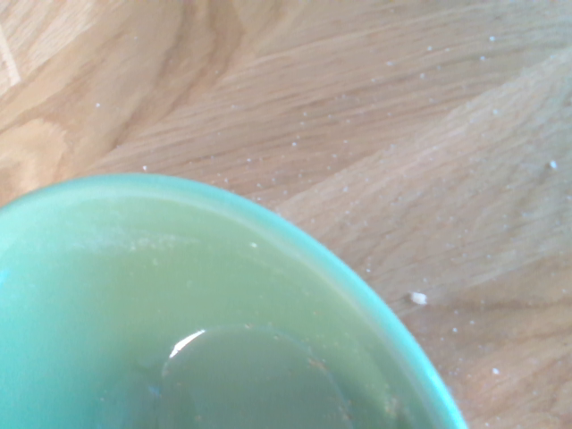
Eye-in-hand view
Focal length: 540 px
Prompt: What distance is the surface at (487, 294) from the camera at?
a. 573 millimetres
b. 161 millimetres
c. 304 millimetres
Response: b

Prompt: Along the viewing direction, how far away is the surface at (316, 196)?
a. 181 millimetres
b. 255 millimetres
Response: a

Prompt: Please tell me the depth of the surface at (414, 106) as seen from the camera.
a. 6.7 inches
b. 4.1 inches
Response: a

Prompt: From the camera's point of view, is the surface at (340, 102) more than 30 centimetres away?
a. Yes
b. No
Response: b

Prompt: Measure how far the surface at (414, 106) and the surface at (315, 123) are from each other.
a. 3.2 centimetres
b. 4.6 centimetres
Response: a

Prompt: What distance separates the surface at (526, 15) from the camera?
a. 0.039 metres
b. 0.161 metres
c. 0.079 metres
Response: b

